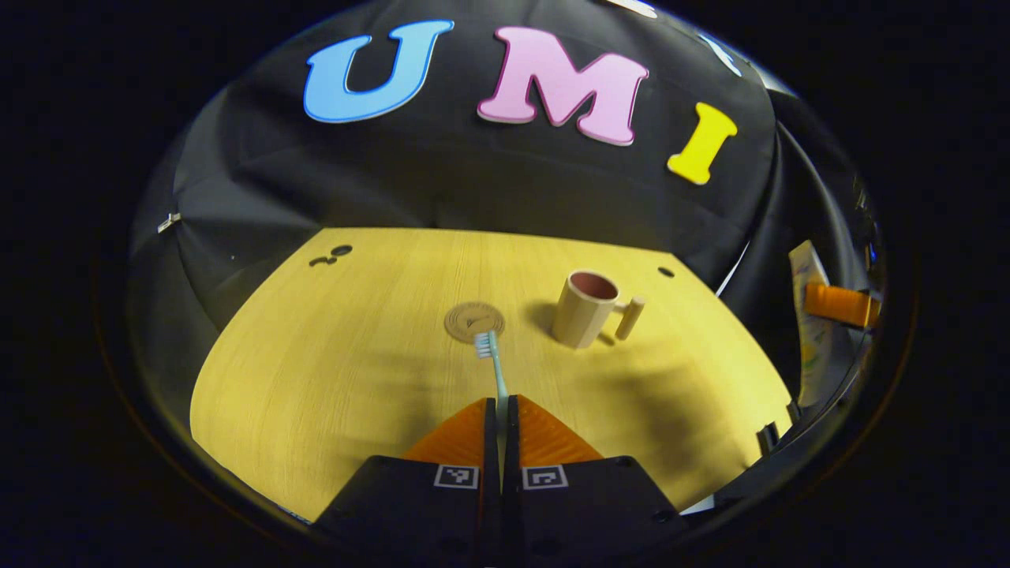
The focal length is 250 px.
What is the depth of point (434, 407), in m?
0.254
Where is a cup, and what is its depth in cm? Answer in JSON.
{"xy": [587, 302], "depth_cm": 30.8}
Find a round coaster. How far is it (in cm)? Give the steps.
Location: (475, 318)
Opposite edges: (446, 329), (500, 313)
Apparent size = sqrt((500 - 446)^2 + (329 - 313)^2) = 56 px
Physical size: about 9.1 cm
Depth = focal length * physical size / apparent size = 250 * 9.1 / 56 = 40.6 cm
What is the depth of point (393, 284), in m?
0.434
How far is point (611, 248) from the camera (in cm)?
68.2
